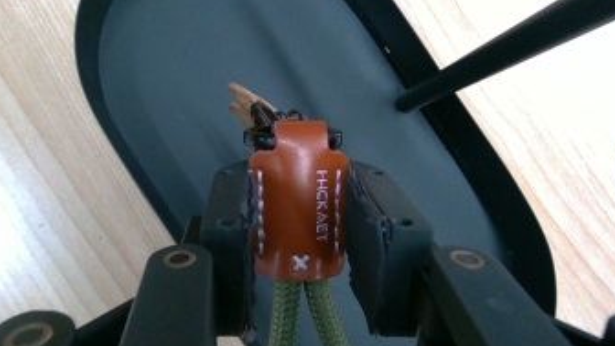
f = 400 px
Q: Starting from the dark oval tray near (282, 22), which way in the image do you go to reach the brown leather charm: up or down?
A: down
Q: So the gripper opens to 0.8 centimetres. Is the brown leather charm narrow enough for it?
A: Nope.
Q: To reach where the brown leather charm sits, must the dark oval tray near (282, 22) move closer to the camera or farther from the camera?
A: closer
